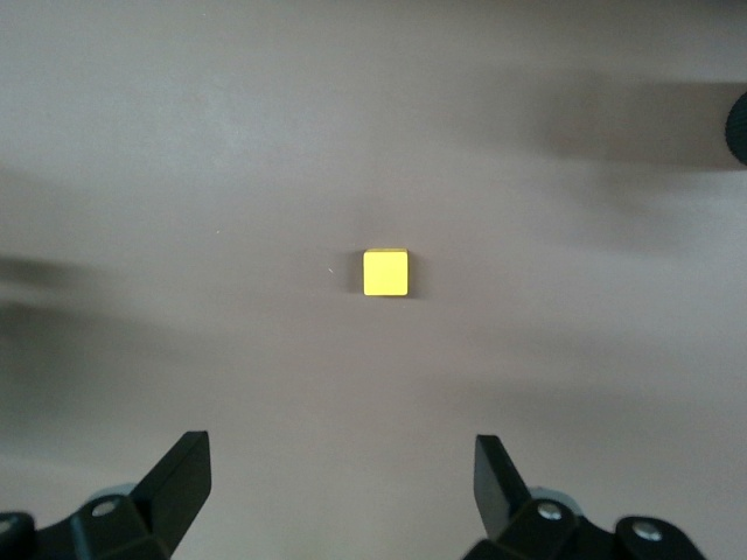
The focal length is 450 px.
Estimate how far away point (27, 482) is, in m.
0.64
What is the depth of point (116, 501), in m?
0.11
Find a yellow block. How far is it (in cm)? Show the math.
Pixel: (385, 265)
Edge pixels: (385, 249), (385, 295)
Apparent size = 295 - 249 = 46 px
Physical size ~ 5.3 cm
Distance from the camera = focal length * physical size / apparent size = 450 * 5.3 / 46 = 51.8 cm
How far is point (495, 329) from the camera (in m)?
0.57
